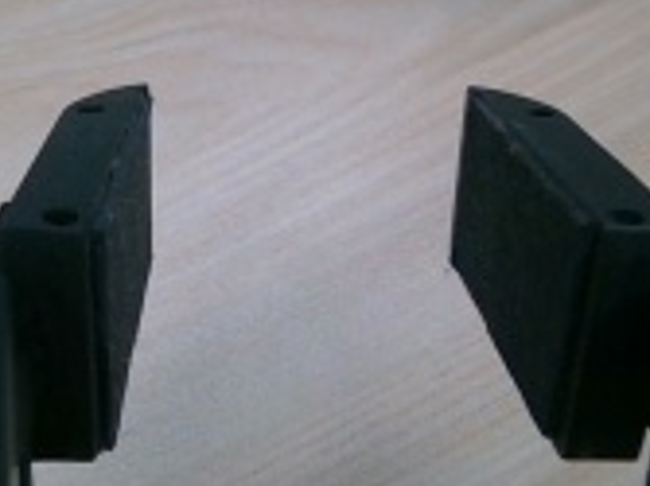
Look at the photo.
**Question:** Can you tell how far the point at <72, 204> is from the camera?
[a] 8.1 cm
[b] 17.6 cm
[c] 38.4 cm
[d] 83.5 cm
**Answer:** a

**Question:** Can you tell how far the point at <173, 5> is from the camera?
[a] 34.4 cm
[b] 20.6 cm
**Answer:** b

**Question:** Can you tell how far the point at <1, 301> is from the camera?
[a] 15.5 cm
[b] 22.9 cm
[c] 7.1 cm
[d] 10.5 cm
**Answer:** c

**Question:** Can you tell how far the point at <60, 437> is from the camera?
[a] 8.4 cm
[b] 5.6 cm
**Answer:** a

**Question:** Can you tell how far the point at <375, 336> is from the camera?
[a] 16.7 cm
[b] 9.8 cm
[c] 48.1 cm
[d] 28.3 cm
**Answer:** a

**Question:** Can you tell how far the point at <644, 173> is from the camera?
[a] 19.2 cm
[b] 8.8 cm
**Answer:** a

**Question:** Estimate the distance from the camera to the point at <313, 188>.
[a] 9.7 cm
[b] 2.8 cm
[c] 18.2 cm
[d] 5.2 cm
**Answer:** c

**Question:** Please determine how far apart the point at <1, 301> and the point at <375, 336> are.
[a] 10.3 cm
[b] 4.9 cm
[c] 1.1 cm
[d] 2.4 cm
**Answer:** a

